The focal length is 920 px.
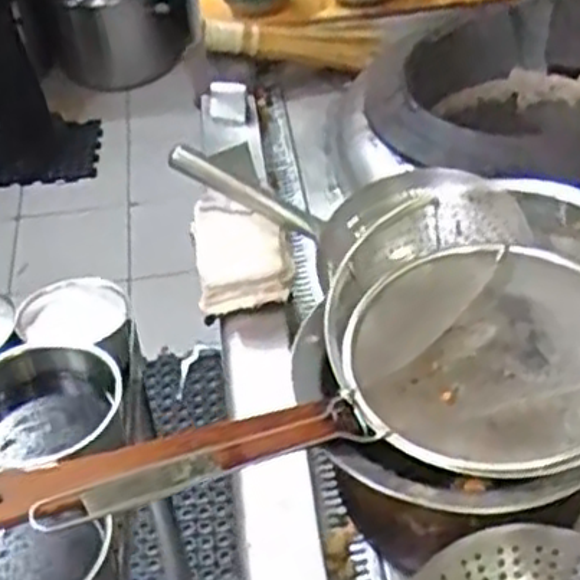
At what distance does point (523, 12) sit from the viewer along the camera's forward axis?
128.6cm

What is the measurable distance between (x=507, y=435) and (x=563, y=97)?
2.503 feet

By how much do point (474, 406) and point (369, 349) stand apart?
0.337ft

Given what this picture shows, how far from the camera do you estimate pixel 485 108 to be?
1.375 m

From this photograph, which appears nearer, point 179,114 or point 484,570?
point 484,570

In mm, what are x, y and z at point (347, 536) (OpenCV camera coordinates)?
(54, 233, 888)

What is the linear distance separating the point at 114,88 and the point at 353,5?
132.6cm

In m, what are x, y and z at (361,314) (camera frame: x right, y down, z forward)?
(0.065, 0.022, 0.851)

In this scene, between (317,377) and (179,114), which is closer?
(317,377)

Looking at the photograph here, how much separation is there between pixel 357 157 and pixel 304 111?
0.785ft

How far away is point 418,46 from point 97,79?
5.126 ft

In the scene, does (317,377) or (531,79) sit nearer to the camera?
(317,377)

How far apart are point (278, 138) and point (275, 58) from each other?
0.191 meters

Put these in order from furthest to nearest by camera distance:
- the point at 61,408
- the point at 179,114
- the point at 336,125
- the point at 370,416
the point at 179,114
the point at 336,125
the point at 61,408
the point at 370,416

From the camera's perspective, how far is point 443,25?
130.8 cm

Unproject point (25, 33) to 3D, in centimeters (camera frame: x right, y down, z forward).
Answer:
(-74.5, -72.2, 254.0)

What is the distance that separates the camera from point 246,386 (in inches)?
40.63

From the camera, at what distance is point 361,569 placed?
865 millimetres

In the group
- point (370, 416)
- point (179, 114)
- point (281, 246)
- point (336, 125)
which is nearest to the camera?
point (370, 416)

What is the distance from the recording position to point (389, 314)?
2.807ft

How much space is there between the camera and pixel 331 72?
143.2 centimetres

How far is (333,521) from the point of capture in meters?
0.889

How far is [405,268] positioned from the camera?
0.881m
